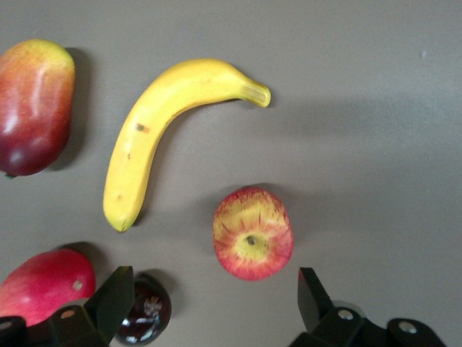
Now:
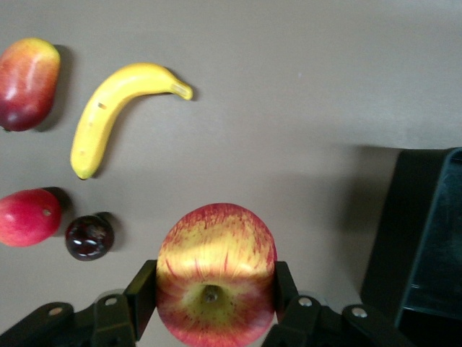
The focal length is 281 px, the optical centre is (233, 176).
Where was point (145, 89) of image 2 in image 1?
[204, 97]
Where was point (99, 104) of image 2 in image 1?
[138, 126]
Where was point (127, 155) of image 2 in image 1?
[178, 191]
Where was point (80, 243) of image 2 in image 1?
[130, 324]
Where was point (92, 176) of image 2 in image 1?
[133, 224]
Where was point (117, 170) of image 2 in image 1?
[165, 213]
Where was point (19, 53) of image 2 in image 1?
[16, 63]
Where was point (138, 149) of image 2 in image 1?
[194, 181]
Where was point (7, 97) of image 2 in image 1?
[6, 130]
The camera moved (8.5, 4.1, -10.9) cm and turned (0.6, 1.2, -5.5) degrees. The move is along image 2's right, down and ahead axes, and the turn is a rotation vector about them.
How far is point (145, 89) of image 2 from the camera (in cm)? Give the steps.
Same point in image 1: (204, 97)
Lens distortion: small
Corrected for the turn = (204, 97) rotated by (-0.6, -1.2, 5.5) degrees = (206, 97)
Shift in x = 206 − 145 = 61 px
Pixels from centre = 206 − 233 = -27 px
Depth = (focal length × move right − pixels from centre × move ahead) / shift = (281 × 8.5 − (-27) × (-10.9)) / 61 = (2388.5 − 294.3) / 61 = 2094.2 / 61 = 34.3 cm
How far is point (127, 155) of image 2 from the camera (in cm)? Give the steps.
Same point in image 1: (178, 191)
Lens distortion: small
Corrected for the turn = (178, 191) rotated by (-0.6, -1.2, 5.5) degrees = (171, 188)
Shift in x = 171 − 127 = 44 px
Pixels from centre = 171 − 233 = -62 px
Depth = (focal length × move right − pixels from centre × move ahead) / shift = (281 × 8.5 − (-62) × (-10.9)) / 44 = (2388.5 − 675.8) / 44 = 1712.7 / 44 = 38.9 cm
